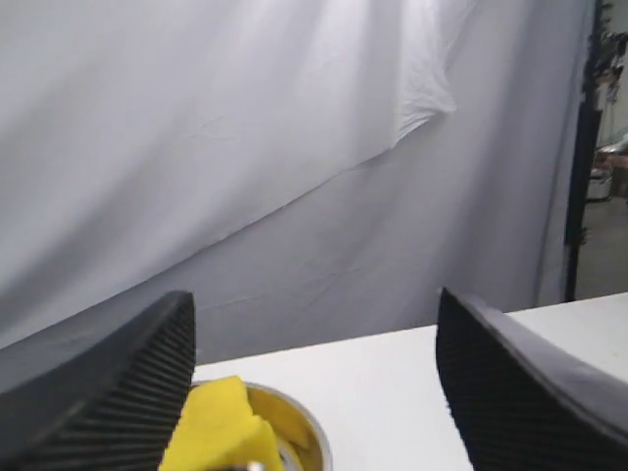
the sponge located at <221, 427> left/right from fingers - 7.6 cm to the left
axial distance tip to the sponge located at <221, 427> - 20.9 cm
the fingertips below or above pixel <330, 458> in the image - above
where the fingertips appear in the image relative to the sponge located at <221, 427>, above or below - above
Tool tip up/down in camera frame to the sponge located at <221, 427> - down
